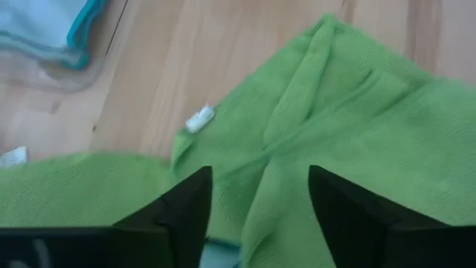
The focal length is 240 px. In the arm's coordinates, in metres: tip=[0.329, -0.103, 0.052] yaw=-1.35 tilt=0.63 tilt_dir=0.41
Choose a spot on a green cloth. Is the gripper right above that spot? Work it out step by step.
Green cloth: at (339, 108)
Going straight down, the gripper lands at: (267, 186)
Error right in the image ~ 0.051 m
Error up in the image ~ 0.049 m
Image right, in the arm's axes = (cos(yaw), sin(yaw)) = (cos(-1.35), sin(-1.35)) = (0.219, -0.976)
Image up, in the arm's axes = (-sin(yaw), cos(yaw)) = (0.976, 0.219)
Move = error right * image right + error up * image up = 0.051 * (0.219, -0.976) + 0.049 * (0.976, 0.219) = (0.059, -0.039) m
Goal = tip + move = (0.329, -0.103) + (0.059, -0.039) = (0.388, -0.142) m
Distance to move = sqrt(0.059**2 + (-0.039)**2) = 0.071 m
Lined up (within 0.02 m)? 0.071 >= 0.02, so no
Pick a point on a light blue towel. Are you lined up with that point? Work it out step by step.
Light blue towel: at (45, 25)
Going straight down, the gripper lands at: (267, 186)
Error right in the image ~ -0.186 m
Error up in the image ~ 0.138 m
Image right, in the arm's axes = (cos(yaw), sin(yaw)) = (cos(-1.35), sin(-1.35)) = (0.219, -0.976)
Image up, in the arm's axes = (-sin(yaw), cos(yaw)) = (0.976, 0.219)
Move = error right * image right + error up * image up = -0.186 * (0.219, -0.976) + 0.138 * (0.976, 0.219) = (0.094, 0.212) m
Goal = tip + move = (0.329, -0.103) + (0.094, 0.212) = (0.423, 0.109) m
Distance to move = sqrt(0.094**2 + 0.212**2) = 0.232 m
Lined up (within 0.02 m)? 0.232 >= 0.02, so no
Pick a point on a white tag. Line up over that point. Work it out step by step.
White tag: at (202, 117)
Going straight down, the gripper lands at: (267, 186)
Error right in the image ~ -0.047 m
Error up in the image ~ 0.052 m
Image right, in the arm's axes = (cos(yaw), sin(yaw)) = (cos(-1.35), sin(-1.35)) = (0.219, -0.976)
Image up, in the arm's axes = (-sin(yaw), cos(yaw)) = (0.976, 0.219)
Move = error right * image right + error up * image up = -0.047 * (0.219, -0.976) + 0.052 * (0.976, 0.219) = (0.040, 0.057) m
Goal = tip + move = (0.329, -0.103) + (0.040, 0.057) = (0.369, -0.046) m
Distance to move = sqrt(0.040**2 + 0.057**2) = 0.070 m
Lined up to begin with (within 0.02 m)? 0.070 >= 0.02, so no
